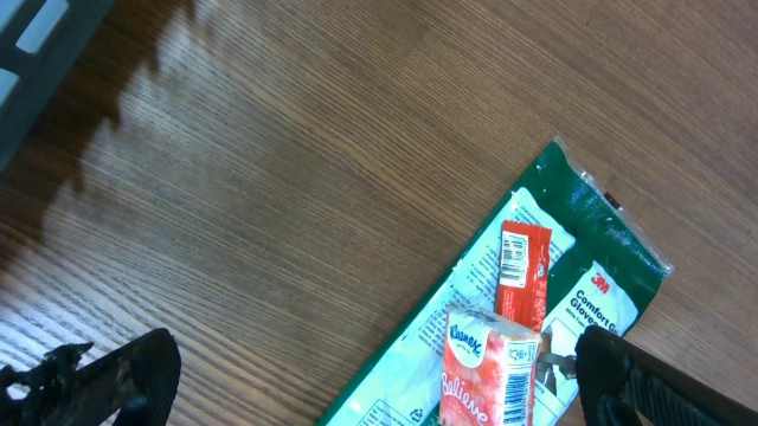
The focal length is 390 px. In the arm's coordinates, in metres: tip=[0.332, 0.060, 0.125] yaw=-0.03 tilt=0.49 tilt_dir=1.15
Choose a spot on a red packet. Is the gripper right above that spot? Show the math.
Red packet: pixel (525, 250)
Where the gripper would land: (331, 266)
Offset right in the image ≈ 0.116 m
Offset up in the image ≈ 0.011 m
Image right, in the arm's axes = (cos(yaw), sin(yaw)) = (cos(-0.03), sin(-0.03)) = (1.000, -0.030)
Image up, in the arm's axes = (-sin(yaw), cos(yaw)) = (0.030, 1.000)
Move = offset right × image right + offset up × image up = 0.116 × (1.000, -0.030) + 0.011 × (0.030, 1.000) = (0.116, 0.008) m
Goal = tip + move = (0.332, 0.060) + (0.116, 0.008) = (0.448, 0.068) m
Length of the move = √(0.116² + 0.008²) = 0.116 m
Lined up (within 0.02 m)? 0.116 ≥ 0.02, so no
